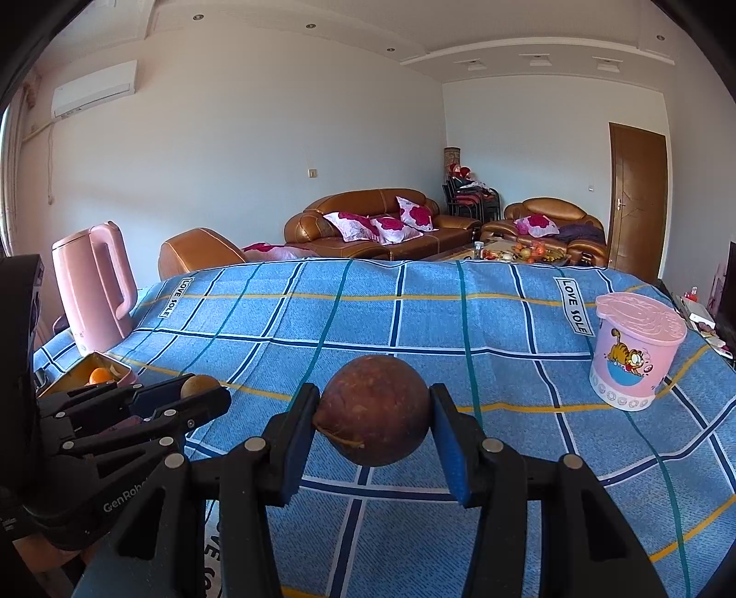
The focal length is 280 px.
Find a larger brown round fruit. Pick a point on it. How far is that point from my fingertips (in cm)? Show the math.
Where the fingertips would meet: at (373, 394), depth: about 12.9 cm
Larger brown round fruit: at (374, 416), depth: about 9.5 cm
Forward = object depth - fingertip depth = 9.5 - 12.9 = -3.4 cm
Right of the fingertips: about 0.0 cm
Down from the fingertips: about -0.1 cm
Straight-line distance = sqrt(forward^2 + right^2 + down^2) = sqrt((-3.4)^2 + 0.0^2 + (-0.1)^2) = 3.4 cm
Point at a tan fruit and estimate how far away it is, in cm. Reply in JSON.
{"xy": [199, 383], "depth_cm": 15.0}
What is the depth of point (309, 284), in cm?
37.8
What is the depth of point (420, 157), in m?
3.482
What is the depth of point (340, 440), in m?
0.096
